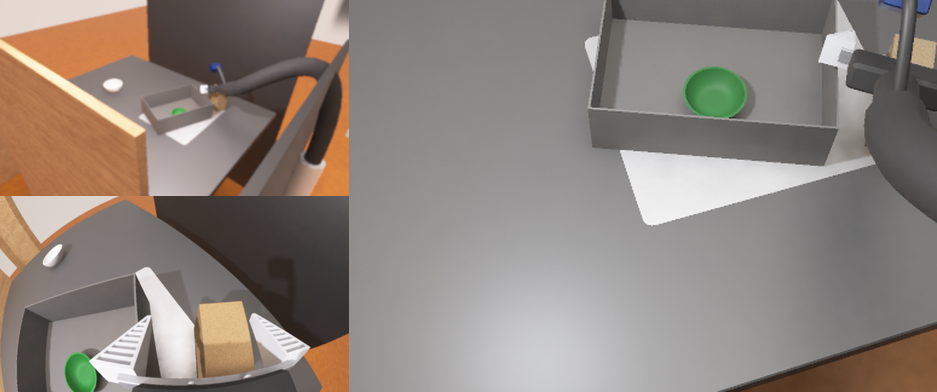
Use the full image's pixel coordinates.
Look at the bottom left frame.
Operator: the depth at the surface at (281, 266)? Roughly is fine.
Robot: 0.29 m.
Operator: Give me the direct distance from the surface at (66, 268) to the box at pixel (222, 340). Roughly is fine.
Robot: 0.45 m.
Operator: Tell me how far into the scene the box at pixel (222, 340) sits, measured from the camera. Roughly is fine.
Robot: 0.11 m.
Operator: Camera-to-bowl at pixel (80, 373) range? Roughly is fine.
Robot: 0.17 m.
